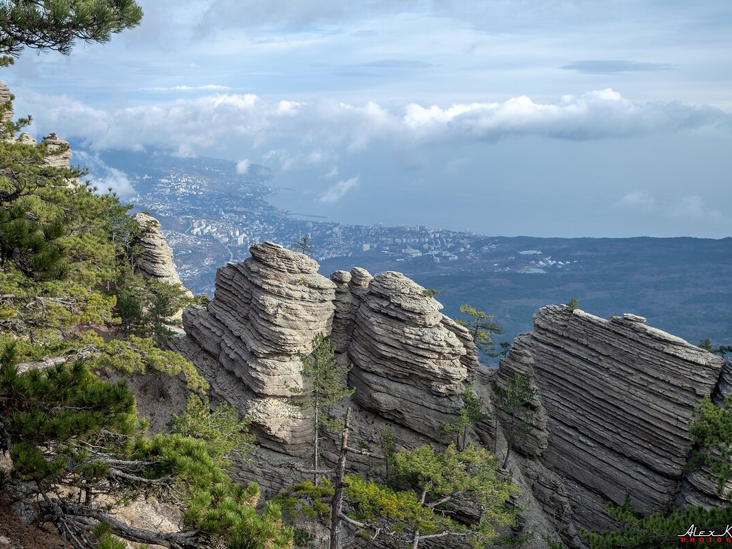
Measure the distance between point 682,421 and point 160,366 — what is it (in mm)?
28828

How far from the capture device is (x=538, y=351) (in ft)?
109

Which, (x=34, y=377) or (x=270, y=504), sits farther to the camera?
(x=270, y=504)

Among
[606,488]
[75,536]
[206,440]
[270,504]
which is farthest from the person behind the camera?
[606,488]

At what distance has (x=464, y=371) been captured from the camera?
3087cm

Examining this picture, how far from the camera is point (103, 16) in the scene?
29.7 ft

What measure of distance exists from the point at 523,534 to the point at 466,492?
224 inches

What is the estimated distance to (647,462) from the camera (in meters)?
27.8

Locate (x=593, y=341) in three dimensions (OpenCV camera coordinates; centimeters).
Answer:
(1543, 453, 3071)

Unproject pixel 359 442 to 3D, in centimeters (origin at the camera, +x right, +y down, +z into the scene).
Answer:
(-43, 1082, 2960)

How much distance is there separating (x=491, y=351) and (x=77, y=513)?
106 feet

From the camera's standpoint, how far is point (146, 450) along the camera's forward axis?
9.10 metres

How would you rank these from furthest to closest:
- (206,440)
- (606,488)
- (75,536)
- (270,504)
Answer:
1. (606,488)
2. (206,440)
3. (270,504)
4. (75,536)

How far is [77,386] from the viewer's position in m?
8.53

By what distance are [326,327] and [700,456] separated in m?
23.2

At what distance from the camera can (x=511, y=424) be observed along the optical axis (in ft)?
107

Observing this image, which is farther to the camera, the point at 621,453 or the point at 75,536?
the point at 621,453

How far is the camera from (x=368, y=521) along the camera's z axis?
2144 cm

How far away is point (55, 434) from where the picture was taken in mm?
7848

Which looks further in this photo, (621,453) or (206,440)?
(621,453)

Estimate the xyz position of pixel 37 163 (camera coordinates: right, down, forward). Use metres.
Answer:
(-14.84, -5.01, 21.09)

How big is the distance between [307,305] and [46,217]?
1833cm

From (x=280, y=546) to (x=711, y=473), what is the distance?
11888 millimetres
